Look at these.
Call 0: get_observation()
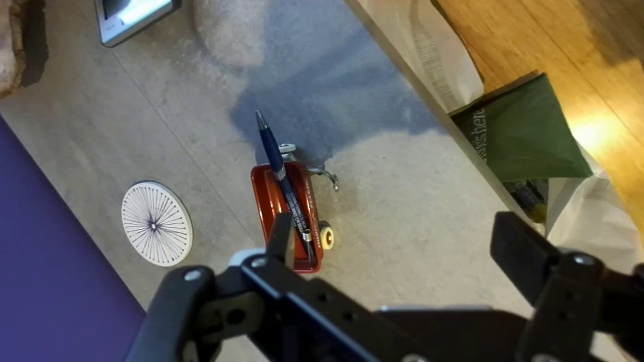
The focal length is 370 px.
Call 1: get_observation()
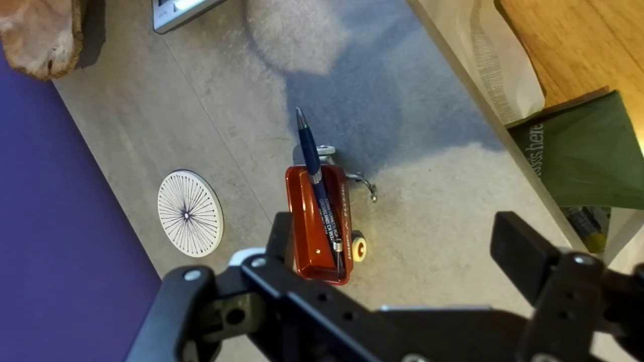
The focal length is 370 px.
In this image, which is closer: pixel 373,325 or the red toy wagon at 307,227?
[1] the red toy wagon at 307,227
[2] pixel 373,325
2
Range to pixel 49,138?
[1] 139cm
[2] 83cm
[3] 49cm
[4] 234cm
3
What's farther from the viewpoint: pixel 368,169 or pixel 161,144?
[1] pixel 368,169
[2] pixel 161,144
2
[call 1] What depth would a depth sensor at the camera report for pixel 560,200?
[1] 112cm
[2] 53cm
2
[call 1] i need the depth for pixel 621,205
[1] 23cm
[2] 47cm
2
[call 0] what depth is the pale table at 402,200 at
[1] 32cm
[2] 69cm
1
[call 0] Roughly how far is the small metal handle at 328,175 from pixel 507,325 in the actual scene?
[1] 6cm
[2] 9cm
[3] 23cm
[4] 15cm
3
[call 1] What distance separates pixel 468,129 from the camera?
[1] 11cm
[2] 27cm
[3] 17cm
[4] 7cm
2
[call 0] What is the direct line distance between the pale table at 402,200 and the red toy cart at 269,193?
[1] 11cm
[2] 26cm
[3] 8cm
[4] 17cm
1
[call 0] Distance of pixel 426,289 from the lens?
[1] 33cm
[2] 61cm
1
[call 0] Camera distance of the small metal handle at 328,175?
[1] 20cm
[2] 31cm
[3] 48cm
2
